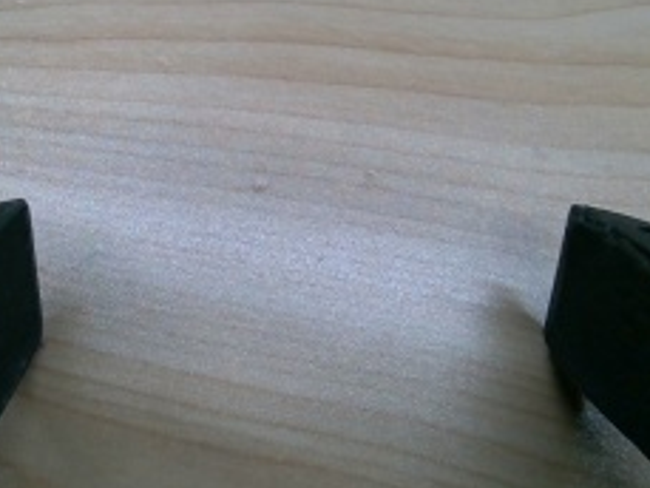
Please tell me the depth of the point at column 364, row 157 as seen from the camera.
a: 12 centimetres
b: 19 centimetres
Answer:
a
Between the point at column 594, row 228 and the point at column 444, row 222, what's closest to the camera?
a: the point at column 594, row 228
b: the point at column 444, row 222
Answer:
a
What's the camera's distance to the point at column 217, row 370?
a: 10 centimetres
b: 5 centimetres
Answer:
a
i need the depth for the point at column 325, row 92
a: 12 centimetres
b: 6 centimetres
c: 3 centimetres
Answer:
a
